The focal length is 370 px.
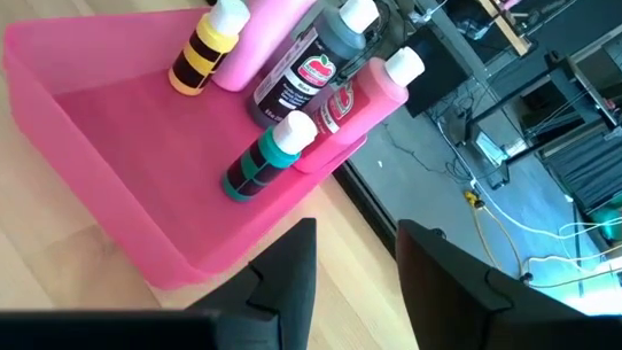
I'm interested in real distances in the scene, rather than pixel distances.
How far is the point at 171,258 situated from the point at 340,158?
190 millimetres

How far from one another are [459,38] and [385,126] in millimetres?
906

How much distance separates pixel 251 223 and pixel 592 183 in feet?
17.229

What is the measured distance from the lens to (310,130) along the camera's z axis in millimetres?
280

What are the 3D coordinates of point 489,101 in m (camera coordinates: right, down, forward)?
(1.574, -0.648, 3.201)

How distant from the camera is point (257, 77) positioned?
16.54 inches

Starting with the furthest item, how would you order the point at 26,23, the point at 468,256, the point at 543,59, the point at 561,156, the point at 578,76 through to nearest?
the point at 561,156 → the point at 543,59 → the point at 578,76 → the point at 26,23 → the point at 468,256

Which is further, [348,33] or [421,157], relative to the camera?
[421,157]

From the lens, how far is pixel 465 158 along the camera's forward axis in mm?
2890

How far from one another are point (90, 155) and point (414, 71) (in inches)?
9.77

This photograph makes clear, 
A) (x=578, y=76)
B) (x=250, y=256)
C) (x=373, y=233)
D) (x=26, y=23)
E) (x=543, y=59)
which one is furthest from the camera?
(x=543, y=59)

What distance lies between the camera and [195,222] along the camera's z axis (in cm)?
29.9

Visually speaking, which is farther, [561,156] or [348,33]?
[561,156]

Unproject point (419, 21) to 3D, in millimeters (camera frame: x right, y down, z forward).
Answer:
(788, -1115, 2649)

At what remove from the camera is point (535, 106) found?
3.253 meters

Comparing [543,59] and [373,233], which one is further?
[543,59]

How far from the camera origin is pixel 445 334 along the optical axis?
0.238 feet

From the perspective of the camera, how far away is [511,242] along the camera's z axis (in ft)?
9.000

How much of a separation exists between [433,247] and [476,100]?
138.76 inches

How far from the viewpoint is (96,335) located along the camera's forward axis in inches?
1.39

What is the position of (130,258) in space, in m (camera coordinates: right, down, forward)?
(-0.121, 0.056, 0.255)

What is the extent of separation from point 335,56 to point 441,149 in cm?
263.5

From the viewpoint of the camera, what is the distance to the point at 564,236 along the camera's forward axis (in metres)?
3.545
